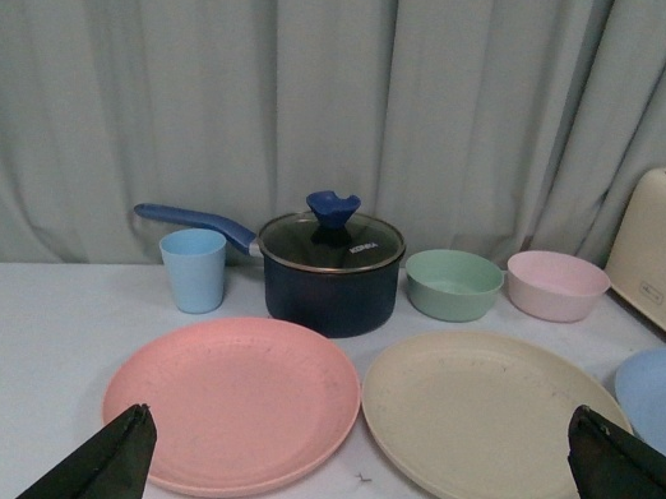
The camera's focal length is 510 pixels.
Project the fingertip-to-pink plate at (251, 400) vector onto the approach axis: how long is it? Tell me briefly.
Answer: 0.296 m in the pointing direction.
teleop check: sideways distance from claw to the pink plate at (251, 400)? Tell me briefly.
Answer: Probably 0.058 m left.
